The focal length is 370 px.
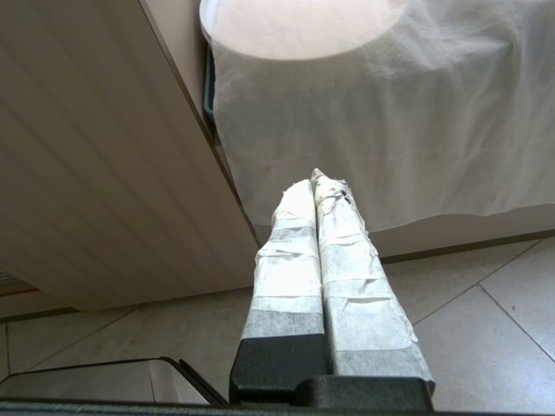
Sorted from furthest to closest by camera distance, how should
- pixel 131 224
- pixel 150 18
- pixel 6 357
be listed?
pixel 6 357 → pixel 131 224 → pixel 150 18

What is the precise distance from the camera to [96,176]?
44.6 centimetres

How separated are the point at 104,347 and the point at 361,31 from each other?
76.3 cm

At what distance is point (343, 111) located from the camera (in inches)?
15.98

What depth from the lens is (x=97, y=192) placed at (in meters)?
0.470

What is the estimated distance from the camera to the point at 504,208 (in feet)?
1.788

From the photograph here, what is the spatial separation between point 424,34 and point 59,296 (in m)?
0.745

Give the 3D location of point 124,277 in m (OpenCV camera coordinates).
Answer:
(-0.275, 0.124, 0.666)

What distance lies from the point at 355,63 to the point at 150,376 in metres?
0.446

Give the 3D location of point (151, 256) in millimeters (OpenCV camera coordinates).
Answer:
(-206, 80, 611)

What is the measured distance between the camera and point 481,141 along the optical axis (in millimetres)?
444

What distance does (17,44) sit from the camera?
1.012 ft

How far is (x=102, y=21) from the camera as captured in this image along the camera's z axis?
0.297 meters

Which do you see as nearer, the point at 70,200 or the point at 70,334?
the point at 70,200

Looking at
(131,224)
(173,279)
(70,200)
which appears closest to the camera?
(70,200)

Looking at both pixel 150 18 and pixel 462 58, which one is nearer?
pixel 150 18

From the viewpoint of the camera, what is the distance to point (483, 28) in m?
0.379

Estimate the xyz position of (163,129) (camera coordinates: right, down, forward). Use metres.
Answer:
(-0.121, -0.083, 0.394)

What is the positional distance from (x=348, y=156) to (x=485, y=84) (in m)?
0.166

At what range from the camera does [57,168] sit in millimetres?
430

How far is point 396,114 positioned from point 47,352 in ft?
2.770

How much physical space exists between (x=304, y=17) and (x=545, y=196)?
1.446ft

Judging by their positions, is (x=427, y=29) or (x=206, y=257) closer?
(x=427, y=29)
